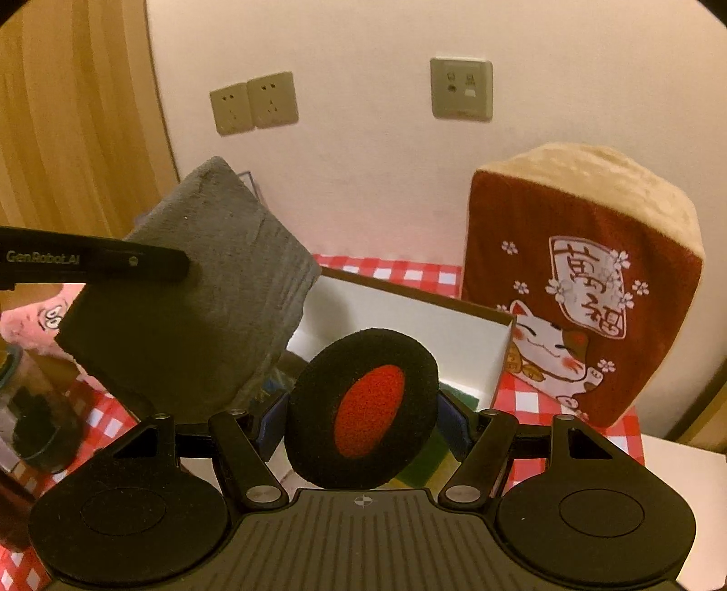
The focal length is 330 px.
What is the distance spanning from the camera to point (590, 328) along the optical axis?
0.259 metres

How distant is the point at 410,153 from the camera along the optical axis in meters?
0.462

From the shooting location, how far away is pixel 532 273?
28.6 cm

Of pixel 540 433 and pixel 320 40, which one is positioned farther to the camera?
pixel 320 40

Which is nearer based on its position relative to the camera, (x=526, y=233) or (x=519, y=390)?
(x=526, y=233)

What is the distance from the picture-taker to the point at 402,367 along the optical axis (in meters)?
0.142

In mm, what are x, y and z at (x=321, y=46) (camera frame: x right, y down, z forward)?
(-60, -395, 385)

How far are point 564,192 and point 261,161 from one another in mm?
495

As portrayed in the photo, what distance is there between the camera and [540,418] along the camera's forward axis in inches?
12.57

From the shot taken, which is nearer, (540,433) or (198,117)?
(540,433)

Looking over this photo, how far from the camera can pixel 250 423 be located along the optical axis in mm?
101

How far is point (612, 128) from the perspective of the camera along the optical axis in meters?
0.327

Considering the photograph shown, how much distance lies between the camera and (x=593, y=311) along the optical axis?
0.249m

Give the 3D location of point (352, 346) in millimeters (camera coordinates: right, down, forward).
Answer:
(-5, 14, 150)

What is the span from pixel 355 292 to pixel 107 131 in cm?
53.1

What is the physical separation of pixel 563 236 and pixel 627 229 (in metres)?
0.059

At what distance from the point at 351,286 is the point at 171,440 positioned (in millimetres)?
295

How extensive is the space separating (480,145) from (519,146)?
5.7 cm

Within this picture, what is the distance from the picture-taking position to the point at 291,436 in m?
0.127

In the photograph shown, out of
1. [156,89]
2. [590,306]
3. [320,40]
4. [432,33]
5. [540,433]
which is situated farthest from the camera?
[156,89]

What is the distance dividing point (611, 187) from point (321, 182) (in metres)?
0.438

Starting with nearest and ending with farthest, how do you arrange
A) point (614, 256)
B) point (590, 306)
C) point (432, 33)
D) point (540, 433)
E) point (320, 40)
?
point (540, 433), point (614, 256), point (590, 306), point (432, 33), point (320, 40)

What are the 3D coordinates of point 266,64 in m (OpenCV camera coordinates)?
(-0.155, -0.400, 0.420)
